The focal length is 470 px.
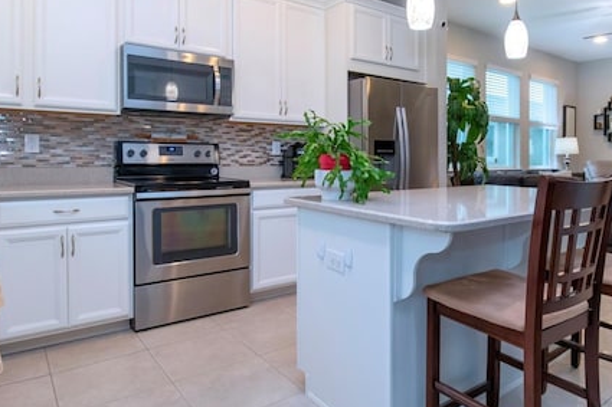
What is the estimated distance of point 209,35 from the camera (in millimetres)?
3255

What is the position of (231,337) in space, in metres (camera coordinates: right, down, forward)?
(-0.44, 0.79, 2.86)

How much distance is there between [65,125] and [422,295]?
2566 millimetres

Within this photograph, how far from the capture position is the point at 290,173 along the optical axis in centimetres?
396

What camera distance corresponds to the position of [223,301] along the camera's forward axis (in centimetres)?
325

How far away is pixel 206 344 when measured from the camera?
277cm

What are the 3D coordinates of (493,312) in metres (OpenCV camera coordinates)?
(0.59, 0.34, 1.45)

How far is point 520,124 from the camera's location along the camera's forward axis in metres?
6.32

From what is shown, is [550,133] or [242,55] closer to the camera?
[242,55]

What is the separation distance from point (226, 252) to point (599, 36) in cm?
521

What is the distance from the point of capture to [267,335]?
2.87 meters

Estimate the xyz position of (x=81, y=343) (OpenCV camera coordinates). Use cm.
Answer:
(-129, 80, 285)

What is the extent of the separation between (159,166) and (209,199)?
47cm

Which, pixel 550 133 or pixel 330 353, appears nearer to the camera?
pixel 330 353

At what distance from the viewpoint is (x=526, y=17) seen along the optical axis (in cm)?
511

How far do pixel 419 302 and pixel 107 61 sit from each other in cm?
239

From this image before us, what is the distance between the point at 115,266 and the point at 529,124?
586cm

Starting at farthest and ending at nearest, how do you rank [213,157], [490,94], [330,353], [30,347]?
[490,94] → [213,157] → [30,347] → [330,353]

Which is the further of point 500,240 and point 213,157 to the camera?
point 213,157

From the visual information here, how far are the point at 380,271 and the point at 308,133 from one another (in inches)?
25.4

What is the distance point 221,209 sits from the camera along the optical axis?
10.4 feet

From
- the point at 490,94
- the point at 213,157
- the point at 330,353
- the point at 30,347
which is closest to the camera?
the point at 330,353

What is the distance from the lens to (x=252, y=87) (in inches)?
139
